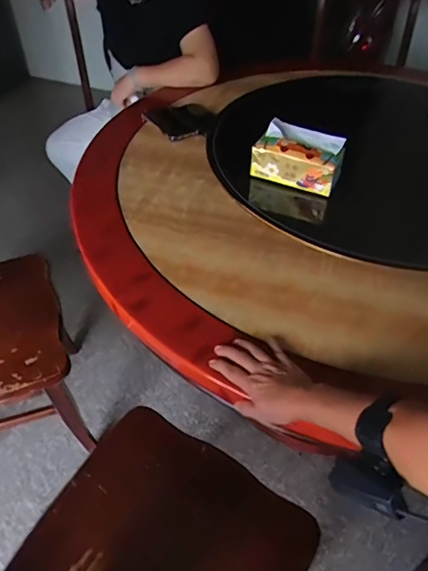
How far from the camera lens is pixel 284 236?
2.549ft

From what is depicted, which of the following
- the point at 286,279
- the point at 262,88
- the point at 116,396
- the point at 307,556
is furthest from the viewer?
the point at 116,396

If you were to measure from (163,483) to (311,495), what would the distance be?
1.563ft

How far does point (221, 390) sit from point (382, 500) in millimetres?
264

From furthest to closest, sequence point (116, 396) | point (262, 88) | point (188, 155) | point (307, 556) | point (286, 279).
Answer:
1. point (116, 396)
2. point (262, 88)
3. point (188, 155)
4. point (307, 556)
5. point (286, 279)

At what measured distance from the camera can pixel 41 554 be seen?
88.3 centimetres

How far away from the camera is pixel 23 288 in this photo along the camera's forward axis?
1.005 metres

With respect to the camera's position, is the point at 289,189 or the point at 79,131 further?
the point at 79,131

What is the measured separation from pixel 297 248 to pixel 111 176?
42.7 cm

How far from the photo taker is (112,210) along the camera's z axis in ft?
2.816

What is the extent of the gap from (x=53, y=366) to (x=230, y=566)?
1.802 feet

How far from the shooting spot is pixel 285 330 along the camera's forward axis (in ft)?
2.210

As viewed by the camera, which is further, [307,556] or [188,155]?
[188,155]

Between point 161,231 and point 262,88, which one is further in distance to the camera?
point 262,88

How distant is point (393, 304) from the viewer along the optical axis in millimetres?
738

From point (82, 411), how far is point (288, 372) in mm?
1014

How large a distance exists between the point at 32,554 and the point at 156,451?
11.31 inches

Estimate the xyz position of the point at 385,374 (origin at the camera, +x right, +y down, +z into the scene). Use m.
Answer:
(0.246, 0.128, 0.649)

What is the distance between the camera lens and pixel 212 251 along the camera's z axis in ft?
2.593

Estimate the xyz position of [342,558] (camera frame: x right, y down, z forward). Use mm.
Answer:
(315, 667, 1122)

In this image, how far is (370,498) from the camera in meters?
0.409

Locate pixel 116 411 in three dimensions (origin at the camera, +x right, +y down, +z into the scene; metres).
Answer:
(-0.301, 0.391, 1.425)

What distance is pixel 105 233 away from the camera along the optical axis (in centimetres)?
80.3
